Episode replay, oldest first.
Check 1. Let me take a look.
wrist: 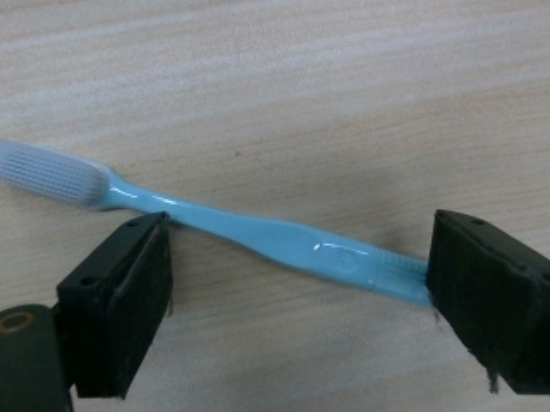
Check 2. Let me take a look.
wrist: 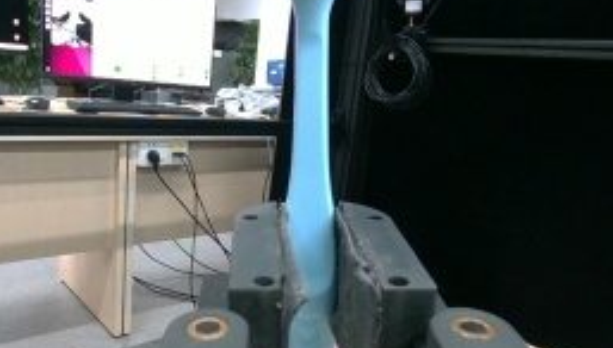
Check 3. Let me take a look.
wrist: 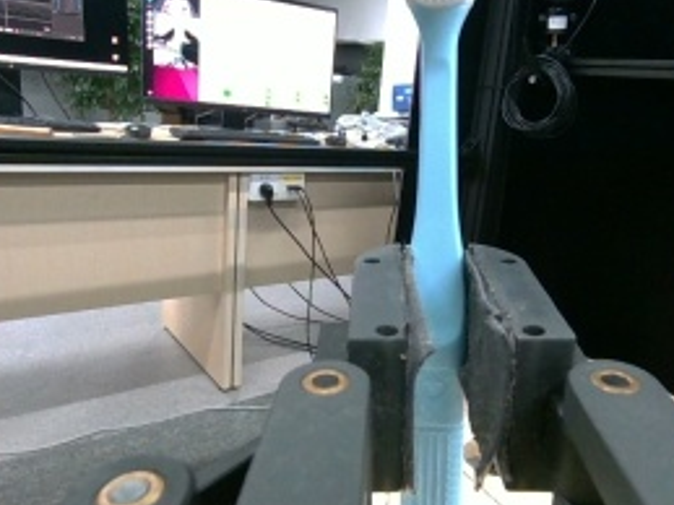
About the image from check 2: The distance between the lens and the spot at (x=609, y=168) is 1098 mm.
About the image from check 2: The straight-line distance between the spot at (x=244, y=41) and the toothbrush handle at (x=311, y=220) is 4344 mm.
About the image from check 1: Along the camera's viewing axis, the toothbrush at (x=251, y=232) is 104 mm out.
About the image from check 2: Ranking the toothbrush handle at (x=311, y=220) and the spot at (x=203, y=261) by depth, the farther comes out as the spot at (x=203, y=261).
